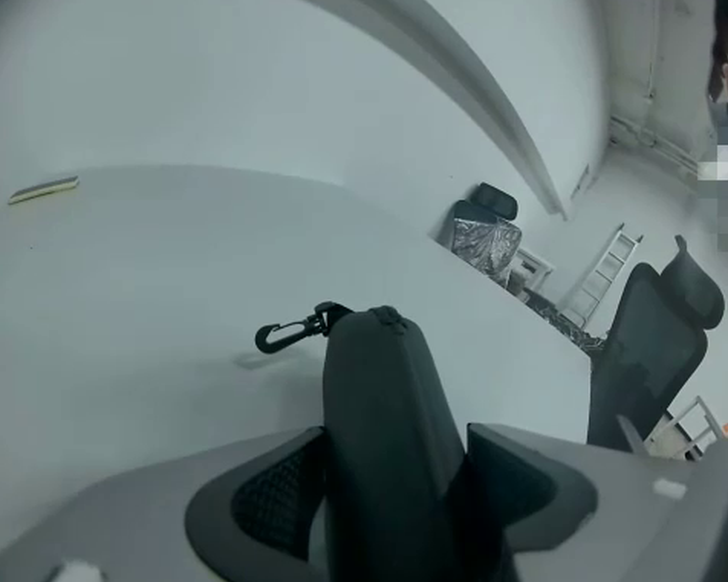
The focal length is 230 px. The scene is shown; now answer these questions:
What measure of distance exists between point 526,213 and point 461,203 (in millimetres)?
1318

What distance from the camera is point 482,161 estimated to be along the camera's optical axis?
1.280 m

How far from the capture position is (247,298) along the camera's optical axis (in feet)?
0.762

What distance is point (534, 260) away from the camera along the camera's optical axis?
62.50 inches

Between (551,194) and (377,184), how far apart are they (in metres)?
2.251

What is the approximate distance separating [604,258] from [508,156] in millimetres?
2574

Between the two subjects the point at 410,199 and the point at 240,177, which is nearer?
the point at 240,177

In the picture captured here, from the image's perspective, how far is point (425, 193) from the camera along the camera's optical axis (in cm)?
120.8

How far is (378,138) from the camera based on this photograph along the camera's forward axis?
34.83 inches

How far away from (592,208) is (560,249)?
86.1 centimetres

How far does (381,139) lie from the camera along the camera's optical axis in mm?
894

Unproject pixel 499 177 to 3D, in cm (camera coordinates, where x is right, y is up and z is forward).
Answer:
(96.6, 87.4, 147.0)

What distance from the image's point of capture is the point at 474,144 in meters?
1.162

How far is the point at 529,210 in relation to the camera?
205.1 cm

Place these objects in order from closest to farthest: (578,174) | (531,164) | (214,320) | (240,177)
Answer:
(214,320)
(240,177)
(531,164)
(578,174)

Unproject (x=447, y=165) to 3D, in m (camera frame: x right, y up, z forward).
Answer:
(0.436, 0.706, 1.161)

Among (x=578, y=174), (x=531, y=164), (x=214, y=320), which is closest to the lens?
(x=214, y=320)

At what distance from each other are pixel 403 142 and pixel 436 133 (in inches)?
8.34

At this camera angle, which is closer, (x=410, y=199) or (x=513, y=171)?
(x=410, y=199)

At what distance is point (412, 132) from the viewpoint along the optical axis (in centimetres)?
93.8

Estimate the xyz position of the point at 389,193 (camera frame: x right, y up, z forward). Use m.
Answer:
(0.112, 0.475, 1.085)

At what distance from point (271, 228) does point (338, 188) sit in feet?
1.924

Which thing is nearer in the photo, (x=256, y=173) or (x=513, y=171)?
(x=256, y=173)
